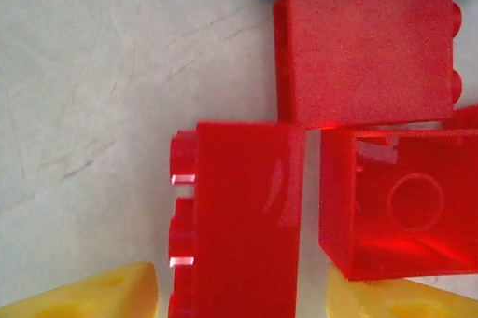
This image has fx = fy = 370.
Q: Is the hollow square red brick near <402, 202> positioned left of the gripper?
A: no
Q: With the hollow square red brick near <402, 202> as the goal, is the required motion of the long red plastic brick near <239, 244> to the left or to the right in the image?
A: right
